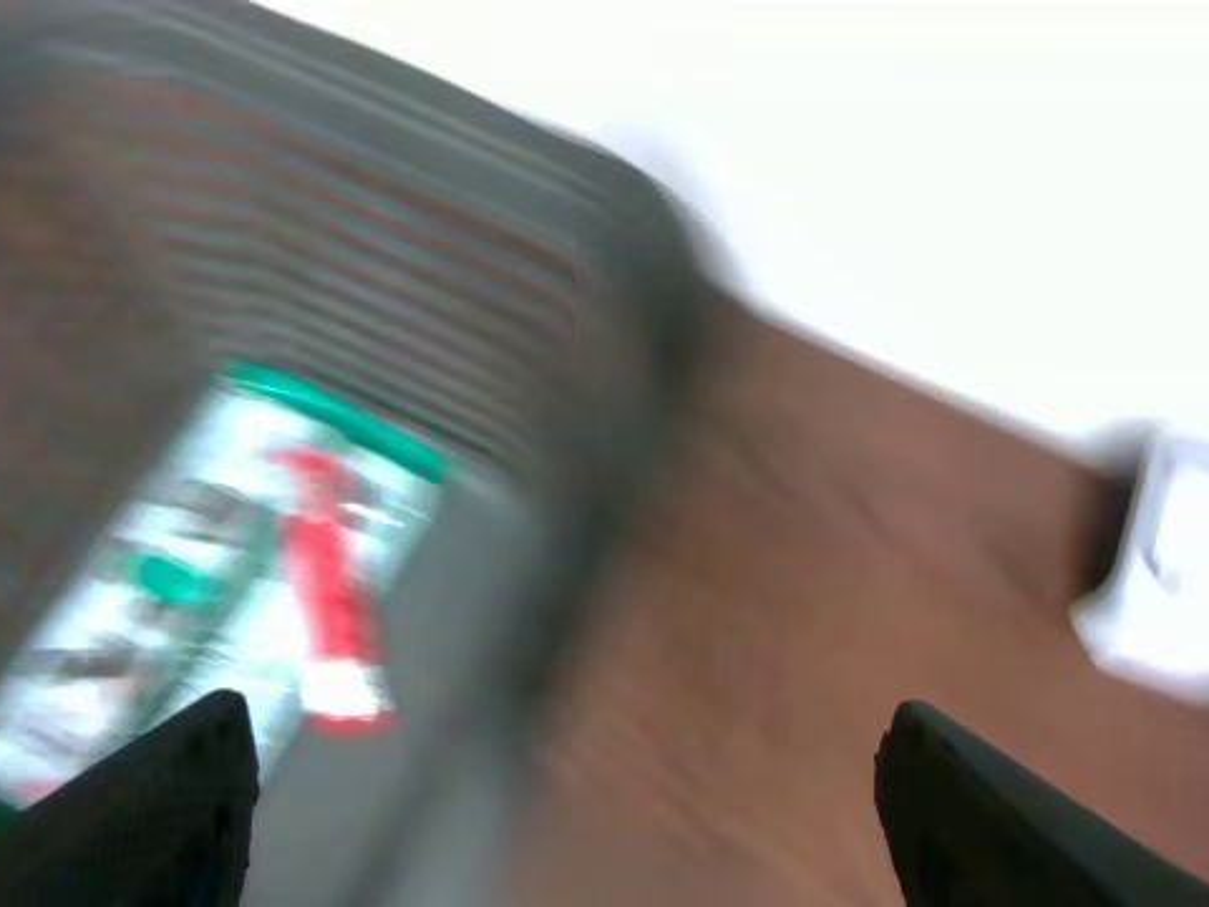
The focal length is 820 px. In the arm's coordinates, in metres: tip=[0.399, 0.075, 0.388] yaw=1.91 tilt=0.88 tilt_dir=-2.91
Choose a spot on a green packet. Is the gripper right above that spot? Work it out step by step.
Green packet: pixel (172, 626)
Spot straight below the gripper: (483, 797)
Gap right in the picture ≈ -0.170 m
Gap up in the picture ≈ 0.081 m
Picture right, in the arm's axes = (cos(yaw), sin(yaw)) = (cos(1.91), sin(1.91)) = (-0.333, 0.943)
Picture up, in the arm's axes = (-sin(yaw), cos(yaw)) = (-0.943, -0.333)
Move = gap right × picture right + gap up × picture up = -0.170 × (-0.333, 0.943) + 0.081 × (-0.943, -0.333) = (-0.020, -0.187) m
Target = tip + move = (0.399, 0.075) + (-0.020, -0.187) = (0.379, -0.112) m
Length of the move = √((-0.020)² + (-0.187)²) = 0.188 m
Lined up (within 0.02 m)? 0.188 ≥ 0.02, so no
